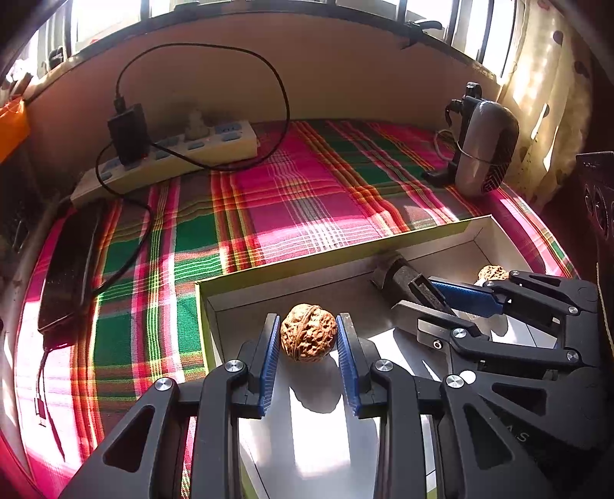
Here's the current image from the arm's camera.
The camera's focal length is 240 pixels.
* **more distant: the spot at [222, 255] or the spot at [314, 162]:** the spot at [314, 162]
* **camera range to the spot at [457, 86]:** 35.1 centimeters
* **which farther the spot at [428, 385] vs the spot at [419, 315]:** the spot at [419, 315]
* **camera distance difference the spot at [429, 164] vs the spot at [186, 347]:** 17.3 centimeters
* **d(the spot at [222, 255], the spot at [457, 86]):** 60.1 centimeters
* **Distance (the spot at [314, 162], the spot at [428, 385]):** 25.0 centimeters
